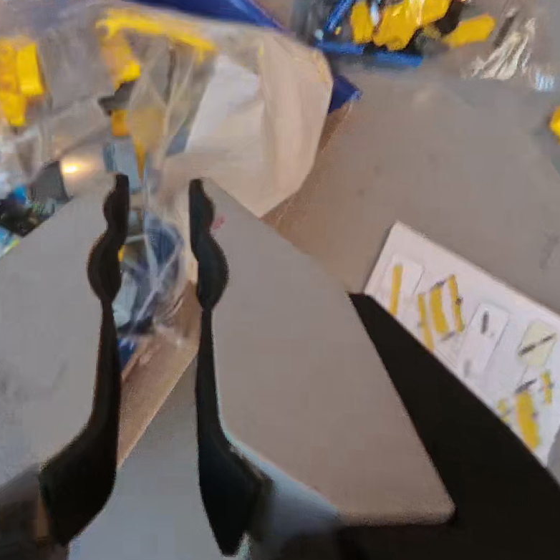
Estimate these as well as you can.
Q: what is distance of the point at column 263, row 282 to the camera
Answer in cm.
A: 9.9
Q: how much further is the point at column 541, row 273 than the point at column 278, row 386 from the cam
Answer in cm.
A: 25.4
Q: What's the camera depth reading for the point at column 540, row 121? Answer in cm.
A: 33.4
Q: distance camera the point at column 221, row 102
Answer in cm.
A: 17.5
